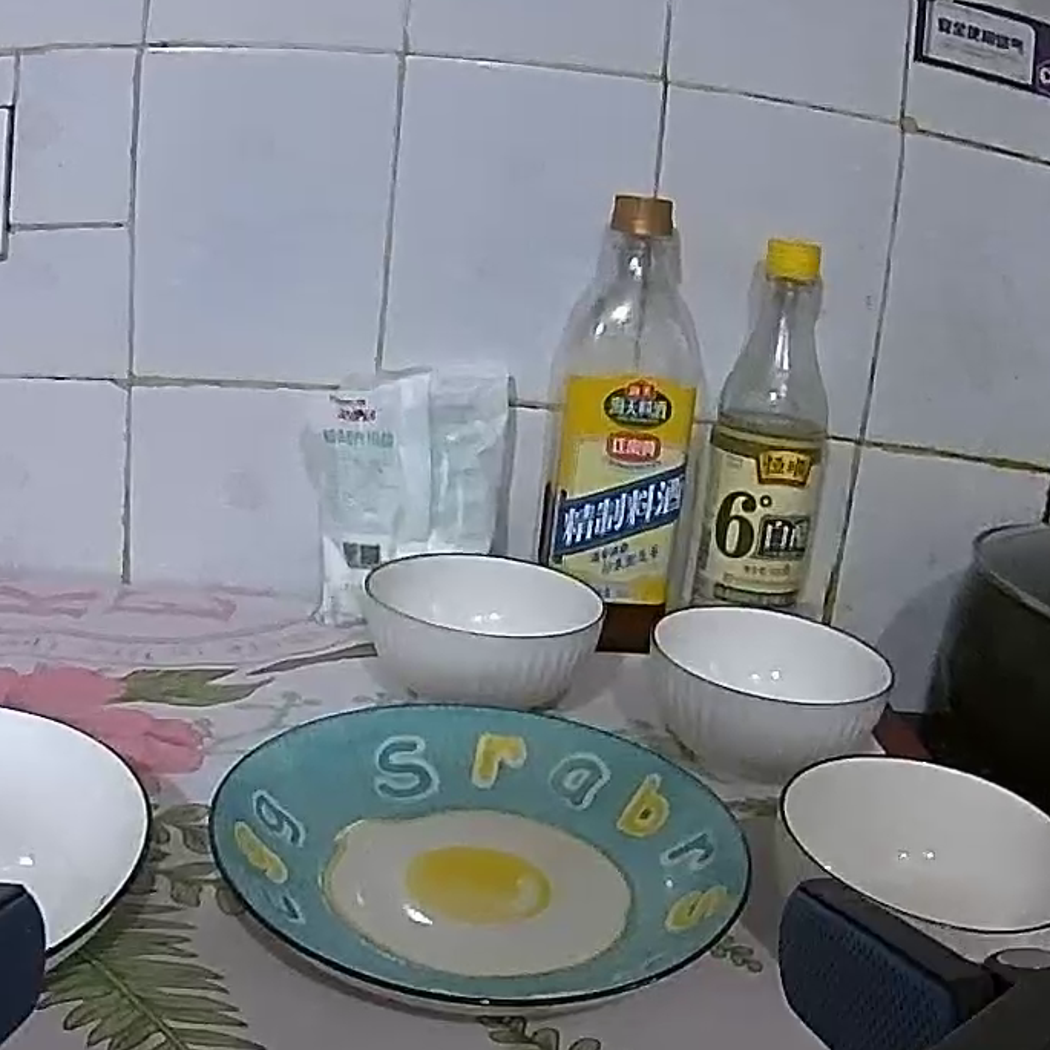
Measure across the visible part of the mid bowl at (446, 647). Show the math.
Physical size ≈ 10.6 cm
Edges: (369, 621), (595, 639)
Size in pixels = √((595 - 369)² + (639 - 621)²) = 227 px
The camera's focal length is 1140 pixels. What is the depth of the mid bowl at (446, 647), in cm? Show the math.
Depth = focal length · physical size / size in pixels = 1140 · 10.6 / 227 = 53.2 cm
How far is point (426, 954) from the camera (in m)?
0.379
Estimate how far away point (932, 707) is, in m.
0.724
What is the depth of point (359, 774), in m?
0.471
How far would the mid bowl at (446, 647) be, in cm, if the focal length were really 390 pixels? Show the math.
Depth = focal length · physical size / size in pixels = 390 · 10.6 / 227 = 18.2 cm
